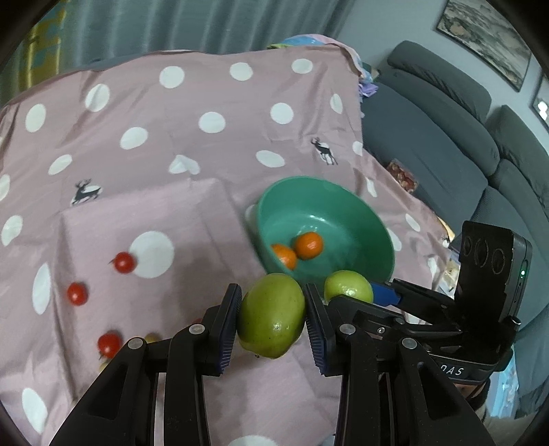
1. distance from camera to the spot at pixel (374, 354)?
2.4 inches
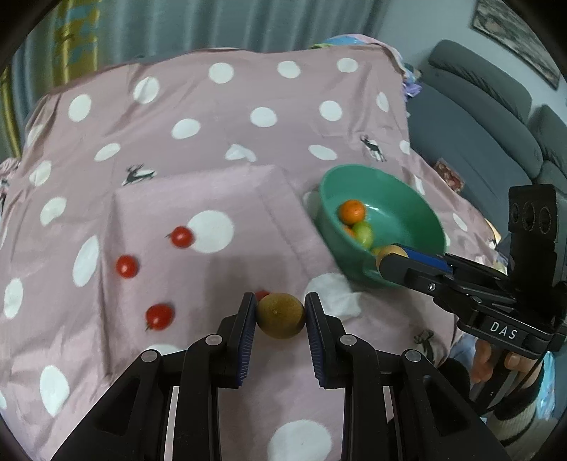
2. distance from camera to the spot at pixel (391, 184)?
13.2 inches
